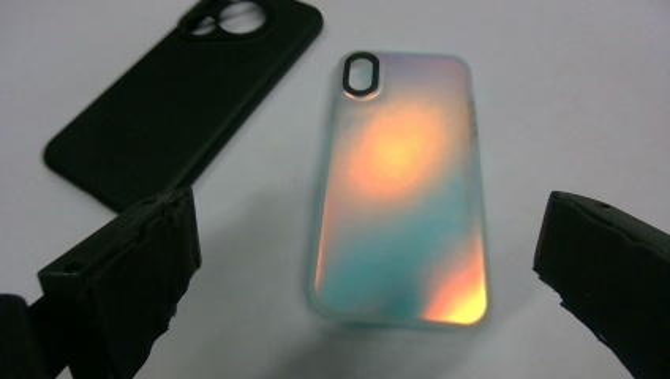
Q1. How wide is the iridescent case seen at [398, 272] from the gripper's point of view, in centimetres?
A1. 7.8 cm

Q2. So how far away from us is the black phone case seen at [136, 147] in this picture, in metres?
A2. 0.172 m

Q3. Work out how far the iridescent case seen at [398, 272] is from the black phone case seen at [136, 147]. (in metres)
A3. 0.142 m

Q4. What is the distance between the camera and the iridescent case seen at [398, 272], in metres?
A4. 0.152 m

